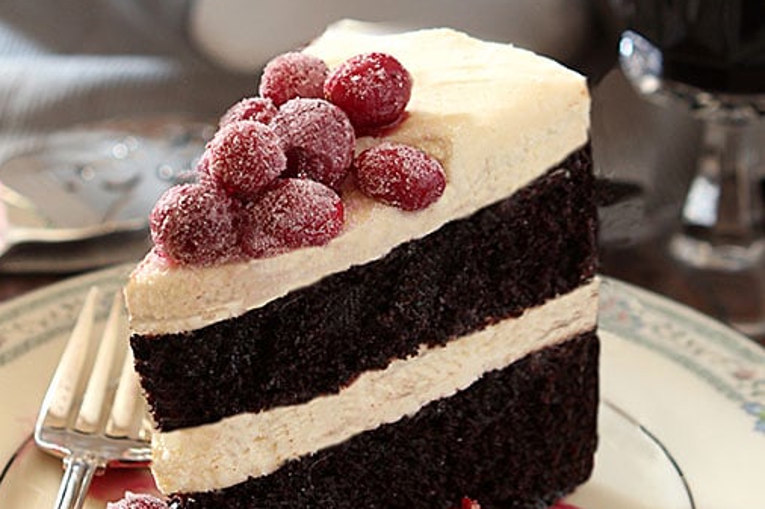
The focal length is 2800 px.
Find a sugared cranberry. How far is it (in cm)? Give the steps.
Position in the image: (291, 218)
Endpoints: (241, 236), (340, 201)
Size in the image = √((340 - 241)² + (236 - 201)²) = 105 px
True size ≈ 2.1 cm
Distance = focal length × true size / size in the image = 2800 × 2.1 / 105 = 56.0 cm
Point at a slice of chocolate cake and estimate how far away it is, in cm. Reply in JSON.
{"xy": [375, 311], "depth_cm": 57.3}
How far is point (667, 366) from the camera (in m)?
0.63
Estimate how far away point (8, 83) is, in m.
0.81
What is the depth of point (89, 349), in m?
0.63
